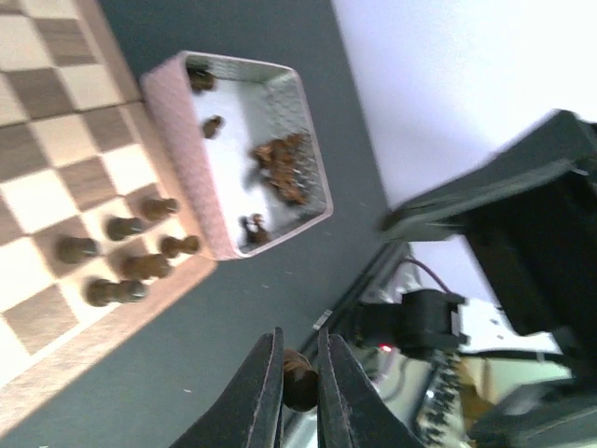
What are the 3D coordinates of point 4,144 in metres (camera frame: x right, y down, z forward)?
(-0.161, -0.045, 0.196)

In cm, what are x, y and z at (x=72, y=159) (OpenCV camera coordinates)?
(-14.1, -4.2, 22.4)

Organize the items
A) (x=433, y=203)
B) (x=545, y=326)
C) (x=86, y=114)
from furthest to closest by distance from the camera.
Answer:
(x=86, y=114) > (x=545, y=326) > (x=433, y=203)

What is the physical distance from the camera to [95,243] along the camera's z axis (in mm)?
204

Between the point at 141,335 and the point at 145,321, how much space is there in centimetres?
2.9

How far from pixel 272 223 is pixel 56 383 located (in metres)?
0.256

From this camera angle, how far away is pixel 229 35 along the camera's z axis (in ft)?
1.317

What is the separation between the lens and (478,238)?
0.557 ft

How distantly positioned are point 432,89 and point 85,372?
2.183ft

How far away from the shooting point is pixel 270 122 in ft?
1.430

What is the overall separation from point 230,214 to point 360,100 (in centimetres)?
42.7

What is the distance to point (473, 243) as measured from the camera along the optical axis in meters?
0.172

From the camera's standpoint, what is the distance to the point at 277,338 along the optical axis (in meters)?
0.086

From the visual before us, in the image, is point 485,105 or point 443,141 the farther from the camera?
point 443,141

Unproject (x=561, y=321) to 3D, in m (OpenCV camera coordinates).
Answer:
(0.107, 0.039, 0.149)

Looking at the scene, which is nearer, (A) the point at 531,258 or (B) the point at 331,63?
(A) the point at 531,258

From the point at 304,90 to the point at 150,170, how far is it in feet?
1.039

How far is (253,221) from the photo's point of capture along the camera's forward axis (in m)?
0.373

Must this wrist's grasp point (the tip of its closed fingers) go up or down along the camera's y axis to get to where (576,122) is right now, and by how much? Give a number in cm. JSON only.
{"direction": "up", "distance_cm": 7.0}

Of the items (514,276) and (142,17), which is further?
(142,17)

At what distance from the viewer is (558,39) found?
1.810ft

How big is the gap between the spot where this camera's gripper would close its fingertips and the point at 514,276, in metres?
0.112

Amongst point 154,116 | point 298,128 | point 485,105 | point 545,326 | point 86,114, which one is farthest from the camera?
point 485,105

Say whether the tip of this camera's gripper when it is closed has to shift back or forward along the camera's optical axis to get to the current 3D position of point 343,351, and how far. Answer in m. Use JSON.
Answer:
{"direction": "back", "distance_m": 0.017}

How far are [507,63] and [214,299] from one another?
1.952ft

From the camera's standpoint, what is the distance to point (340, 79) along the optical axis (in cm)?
61.9

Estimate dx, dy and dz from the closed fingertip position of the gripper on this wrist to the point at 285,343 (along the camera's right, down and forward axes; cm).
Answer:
(-1.7, 9.7, 31.3)
